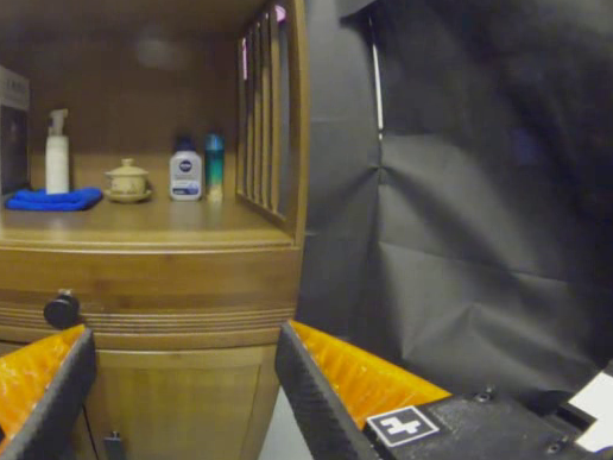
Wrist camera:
The folded blue cloth at <56, 199> has a depth from the camera of 53 cm.
Along the camera's viewing axis, the small lidded pot at <128, 180> is 63 cm out.
Relative to the camera, pixel <378, 6> sits at a depth of 105 cm.
